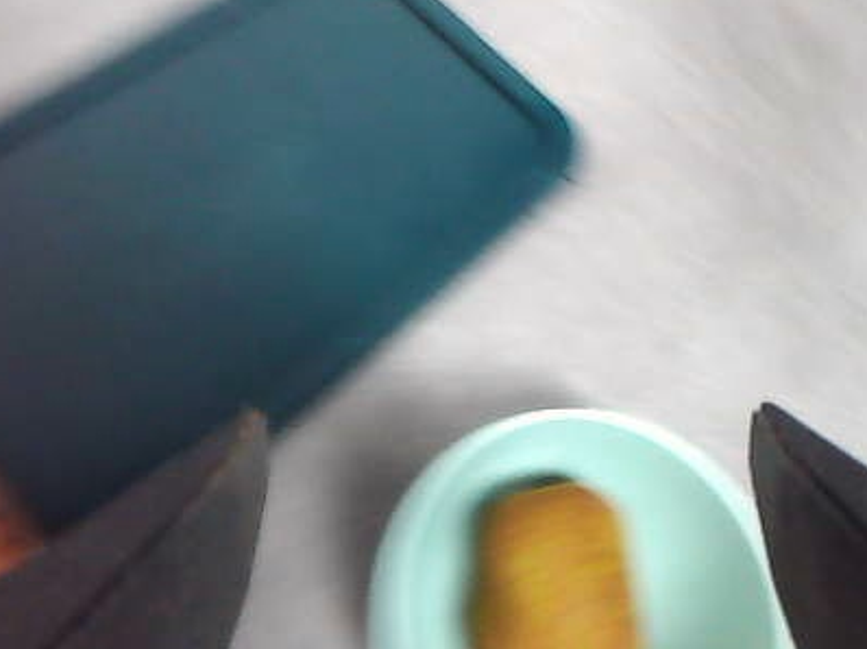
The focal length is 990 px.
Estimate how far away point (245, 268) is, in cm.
36.6
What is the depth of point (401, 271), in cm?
37.8
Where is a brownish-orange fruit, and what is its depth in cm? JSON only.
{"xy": [552, 610], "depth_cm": 29.4}
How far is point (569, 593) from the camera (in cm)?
29.7
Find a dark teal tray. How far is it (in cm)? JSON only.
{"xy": [194, 231], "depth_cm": 36.9}
